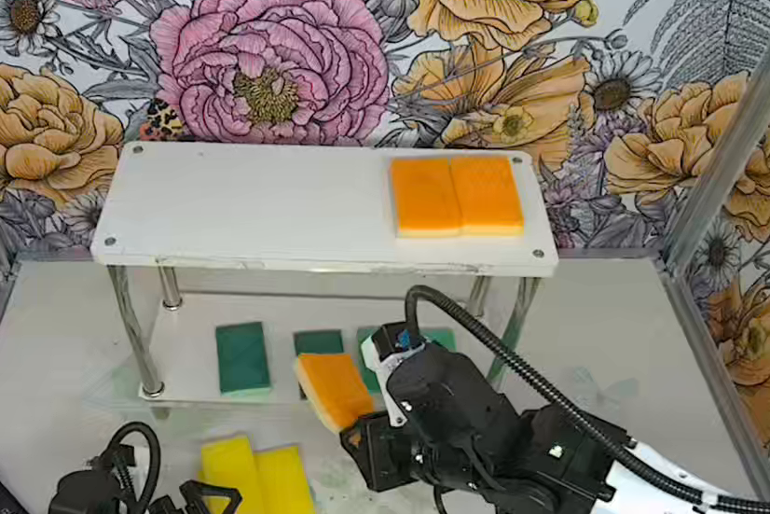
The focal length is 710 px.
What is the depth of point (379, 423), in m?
0.64
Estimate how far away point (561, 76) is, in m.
1.03
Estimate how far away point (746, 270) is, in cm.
110.9
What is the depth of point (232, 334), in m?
1.01
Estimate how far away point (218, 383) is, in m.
0.98
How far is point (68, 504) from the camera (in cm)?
62.3
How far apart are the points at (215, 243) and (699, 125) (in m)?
0.81
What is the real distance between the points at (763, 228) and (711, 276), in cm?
15.4
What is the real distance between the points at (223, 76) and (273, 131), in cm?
11.5
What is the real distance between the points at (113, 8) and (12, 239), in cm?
49.2
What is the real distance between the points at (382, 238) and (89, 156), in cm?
57.6
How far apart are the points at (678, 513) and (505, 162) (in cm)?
48.8
